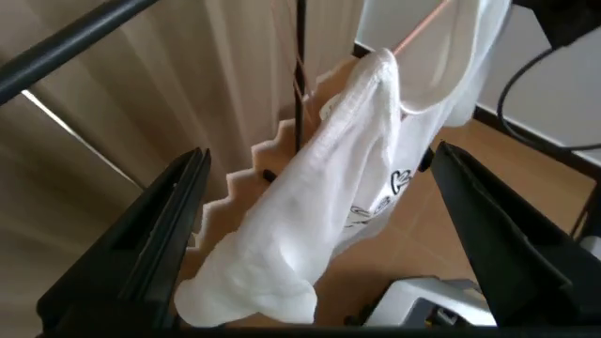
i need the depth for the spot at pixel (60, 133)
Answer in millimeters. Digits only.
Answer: 574
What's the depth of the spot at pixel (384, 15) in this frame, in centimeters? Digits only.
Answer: 129.7
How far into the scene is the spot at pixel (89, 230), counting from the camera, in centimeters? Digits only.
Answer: 79.4
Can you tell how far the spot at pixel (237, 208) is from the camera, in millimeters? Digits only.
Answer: 1344
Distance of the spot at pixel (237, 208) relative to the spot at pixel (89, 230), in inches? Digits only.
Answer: 24.3
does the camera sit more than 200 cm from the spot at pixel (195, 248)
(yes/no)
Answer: no
